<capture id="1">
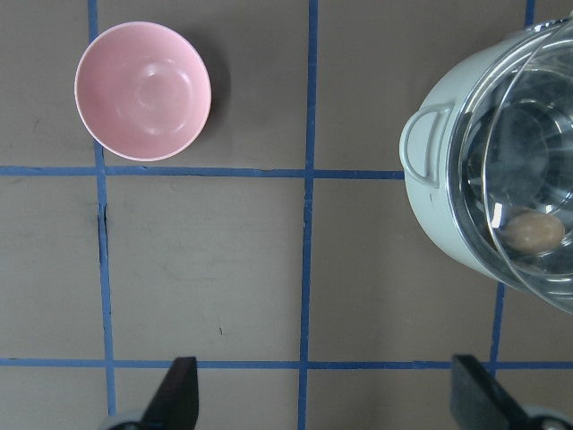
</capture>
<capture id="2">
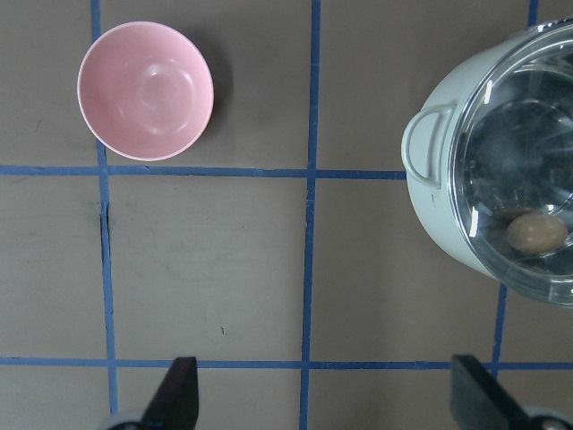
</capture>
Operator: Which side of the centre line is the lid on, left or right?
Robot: right
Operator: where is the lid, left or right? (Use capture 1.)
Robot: right
